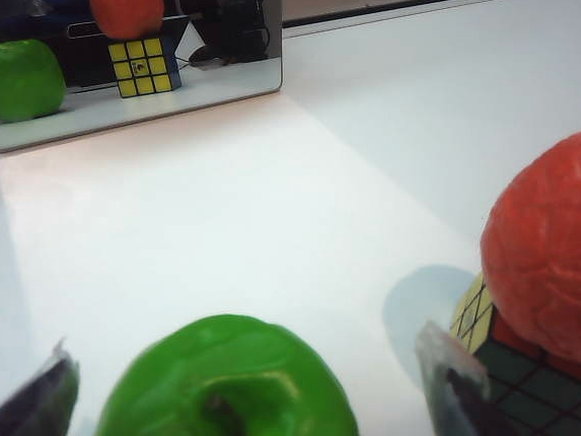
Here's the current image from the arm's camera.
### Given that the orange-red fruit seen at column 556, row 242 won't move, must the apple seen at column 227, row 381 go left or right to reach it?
right

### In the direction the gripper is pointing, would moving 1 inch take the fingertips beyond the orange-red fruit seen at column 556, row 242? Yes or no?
No.

